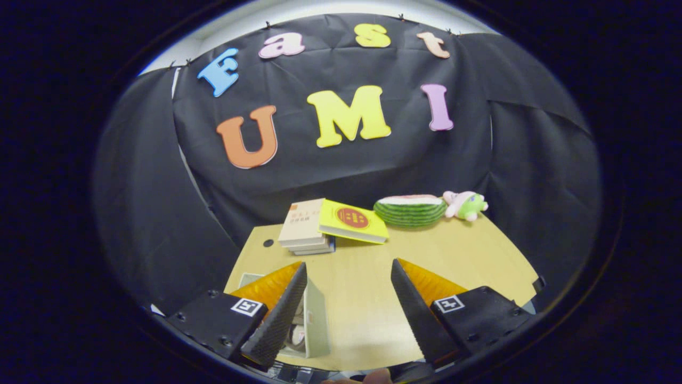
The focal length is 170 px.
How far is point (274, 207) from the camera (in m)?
0.891
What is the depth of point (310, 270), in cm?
55.9
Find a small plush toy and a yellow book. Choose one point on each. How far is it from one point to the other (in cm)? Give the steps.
Small plush toy: pixel (467, 203), depth ≈ 61.0 cm
Yellow book: pixel (349, 222), depth ≈ 61.6 cm
Gap in the image plane ≈ 50.3 cm
Depth gap = 61.6 − 61.0 = 0.6 cm
Distance = √(gap in the image plane² + depth gap²) = √(50.3² + 0.6²) = 50.3 cm
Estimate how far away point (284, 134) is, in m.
0.713
